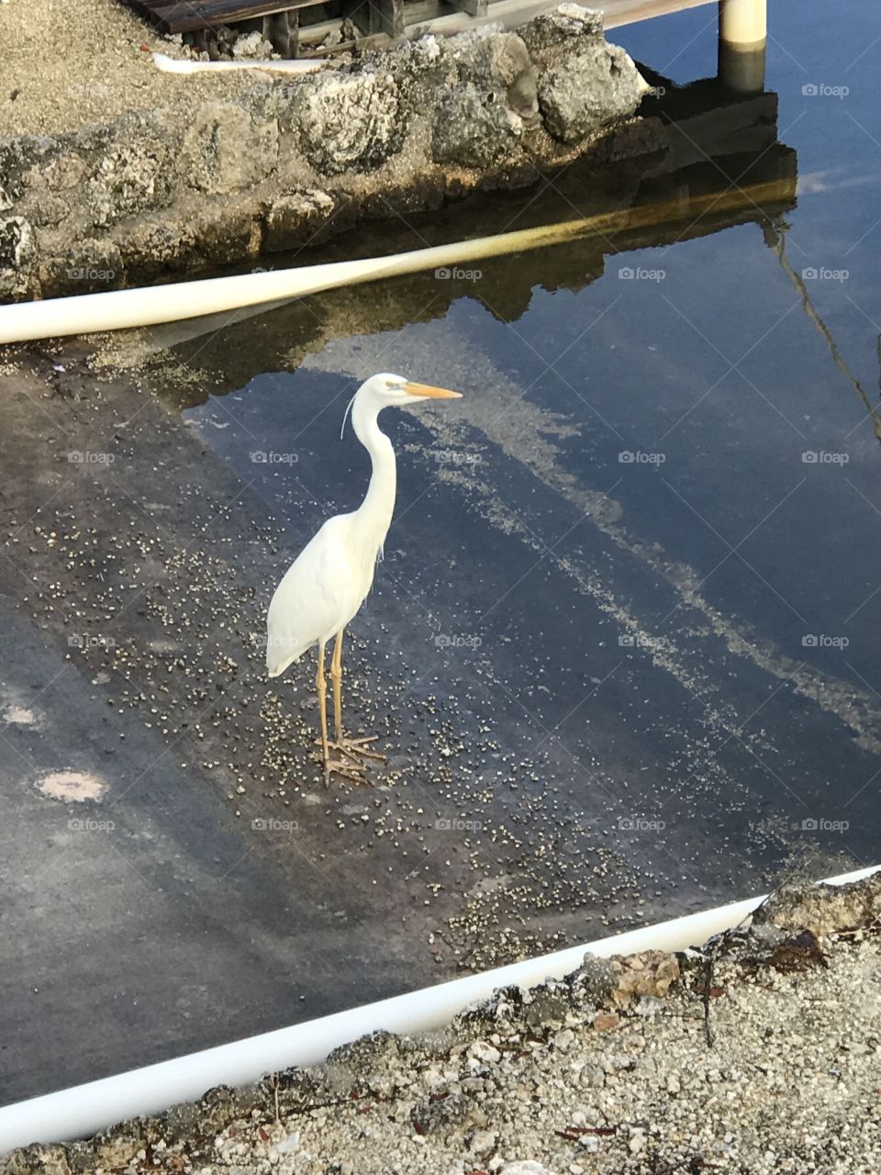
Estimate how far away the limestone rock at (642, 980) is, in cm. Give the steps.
Edges: (612, 992), (681, 971)
Actual span ≈ 34.1 cm
Apparent span = √((681 - 612)² + (992 - 971)²) = 72 px
Focal length ≈ 1530 px
Depth = focal length × actual span / apparent span = 1530 × 34.1 / 72 = 724.6 cm
